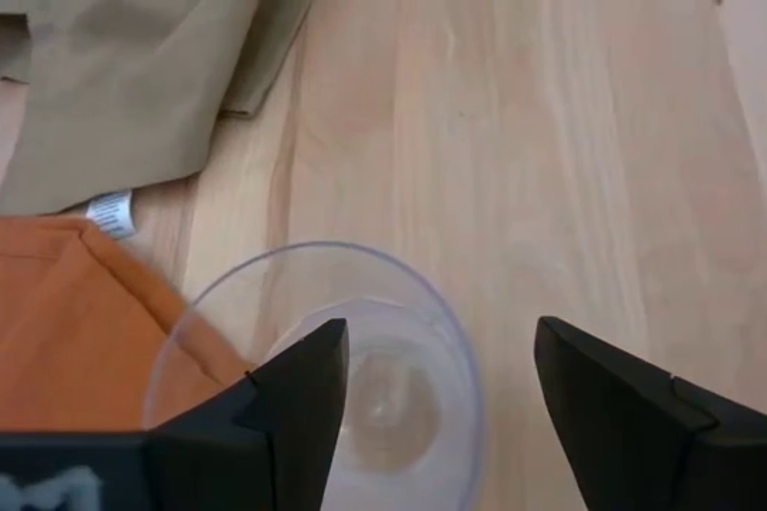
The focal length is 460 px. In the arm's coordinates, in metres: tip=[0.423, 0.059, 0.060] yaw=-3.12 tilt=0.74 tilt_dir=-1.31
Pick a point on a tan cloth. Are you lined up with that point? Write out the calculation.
Tan cloth: pixel (134, 58)
Where the gripper would land, going straight down: (462, 367)
Gap right in the image ~ -0.156 m
Gap up in the image ~ 0.154 m
Image right, in the arm's axes = (cos(yaw), sin(yaw)) = (cos(-3.12), sin(-3.12)) = (-1.000, -0.022)
Image up, in the arm's axes = (-sin(yaw), cos(yaw)) = (0.022, -1.000)
Move = gap right * image right + gap up * image up = -0.156 * (-1.000, -0.022) + 0.154 * (0.022, -1.000) = (0.159, -0.151) m
Goal = tip + move = (0.423, 0.059) + (0.159, -0.151) = (0.582, -0.092) m
Distance to move = sqrt(0.159**2 + (-0.151)**2) = 0.219 m
Lined up (within 0.02 m)? 0.219 >= 0.02, so no
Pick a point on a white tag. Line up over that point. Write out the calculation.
White tag: pixel (108, 212)
Where the gripper would land, going straight down: (462, 367)
Gap right in the image ~ -0.162 m
Gap up in the image ~ 0.076 m
Image right, in the arm's axes = (cos(yaw), sin(yaw)) = (cos(-3.12), sin(-3.12)) = (-1.000, -0.022)
Image up, in the arm's axes = (-sin(yaw), cos(yaw)) = (0.022, -1.000)
Move = gap right * image right + gap up * image up = -0.162 * (-1.000, -0.022) + 0.076 * (0.022, -1.000) = (0.164, -0.072) m
Goal = tip + move = (0.423, 0.059) + (0.164, -0.072) = (0.587, -0.013) m
Distance to move = sqrt(0.164**2 + (-0.072)**2) = 0.179 m
Lined up before the move (within 0.02 m)? 0.179 >= 0.02, so no
